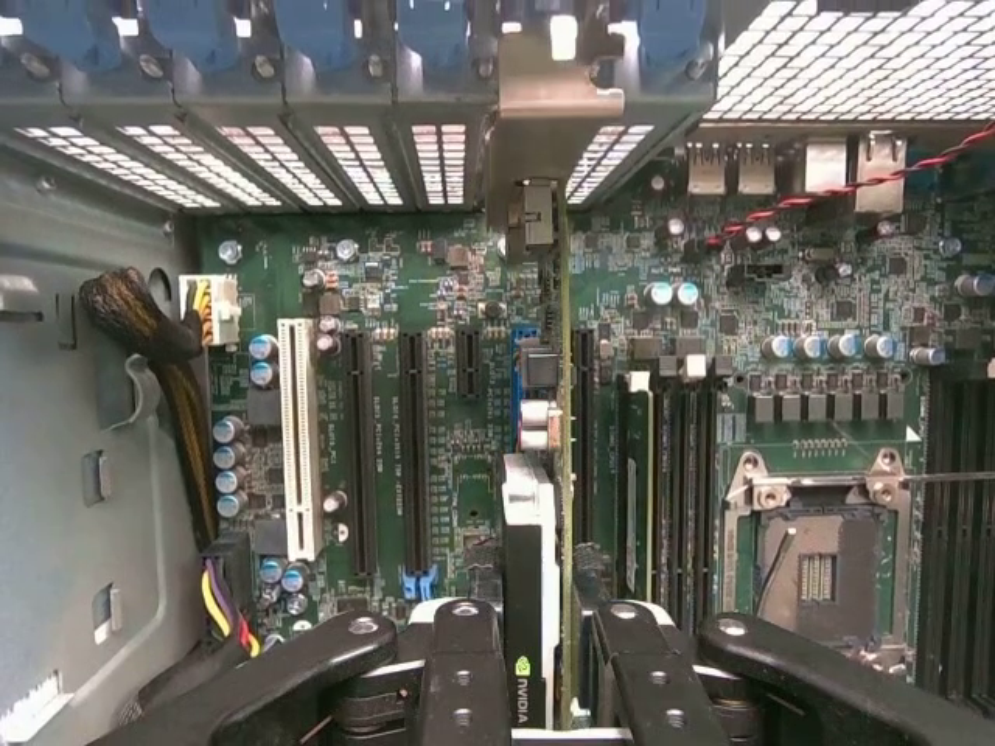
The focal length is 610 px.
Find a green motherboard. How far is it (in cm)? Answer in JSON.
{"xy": [434, 311], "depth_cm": 22.6}
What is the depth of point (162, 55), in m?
0.111
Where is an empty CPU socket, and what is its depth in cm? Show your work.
Pixel: (816, 560)
Edges: (737, 548), (910, 548)
Size in pixels = 910 − 737 = 173 px
Actual size ≈ 7.1 cm
Depth = focal length × actual size ÷ size in pixels = 610 × 7.1 ÷ 173 = 25.0 cm
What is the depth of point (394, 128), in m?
0.130
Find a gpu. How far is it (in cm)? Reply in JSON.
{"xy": [529, 543], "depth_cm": 13.0}
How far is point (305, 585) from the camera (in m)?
0.230
